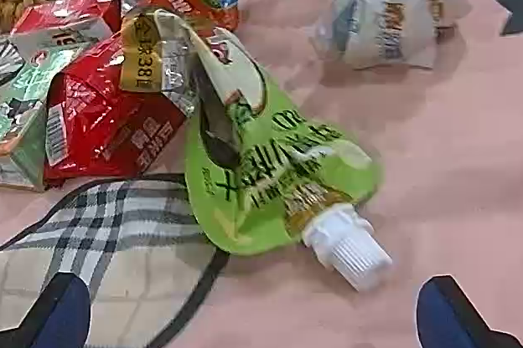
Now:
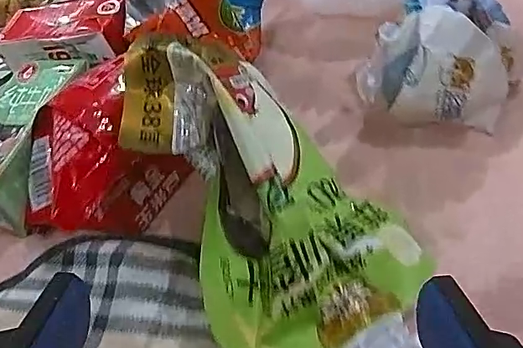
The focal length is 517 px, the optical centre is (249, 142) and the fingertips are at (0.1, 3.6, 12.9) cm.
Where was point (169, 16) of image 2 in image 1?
out of view
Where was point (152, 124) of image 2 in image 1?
[146, 74]
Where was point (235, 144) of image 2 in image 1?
[209, 79]
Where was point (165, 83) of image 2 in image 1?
[154, 42]
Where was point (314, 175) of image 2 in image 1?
[279, 107]
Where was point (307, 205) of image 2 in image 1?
[270, 125]
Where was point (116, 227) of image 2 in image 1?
[121, 169]
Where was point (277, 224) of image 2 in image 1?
[244, 135]
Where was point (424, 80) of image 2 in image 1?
[365, 26]
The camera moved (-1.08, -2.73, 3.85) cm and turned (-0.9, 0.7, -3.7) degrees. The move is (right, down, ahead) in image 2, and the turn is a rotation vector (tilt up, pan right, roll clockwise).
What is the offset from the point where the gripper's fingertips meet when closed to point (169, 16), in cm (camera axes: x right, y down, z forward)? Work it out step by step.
In image 1: out of view, so can't triangulate
Depth by eye ≈ 21.2 cm
Right of the camera ≈ -3.4 cm
Down from the camera ≈ -5.3 cm
From the fingertips = (right, down, depth) - fingertips = (-3.4, -5.3, 21.2) - (0.1, 3.6, 12.9) = (-3.5, -8.9, 8.3) cm
Is that point where the fingertips would close? no
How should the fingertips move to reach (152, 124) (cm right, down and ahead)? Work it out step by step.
In image 1: (146, 74)
Lens distortion: small
With the camera's turn undone = (146, 74) rotated by (0.9, -0.7, 3.7) degrees = (144, 59)
Disparity in y = 59 - 124 = -65 px
Pixels from centre = 59 - 142 = -83 px
Depth = (focal length · move down - pixels from centre · move ahead) / disparity = (517 · (-2.73) - (-83) · 3.85) / (-65) = (-1411.41 - (-319.55)) / (-65) = -1091.86 / (-65) = 16.8 cm
Right of the camera = (x - centre x) · depth / focal length = (152 - 249) · 16.8 / 517 = -3.2 cm
Down from the camera = (y - centre y) · depth / focal length = (124 - 142) · 16.8 / 517 = -0.6 cm
From the fingertips = (right, down, depth) - fingertips = (-3.2, -0.6, 16.8) - (0.1, 3.6, 12.9) = (-3.3, -4.2, 3.9) cm
Is that point where the fingertips would close? no
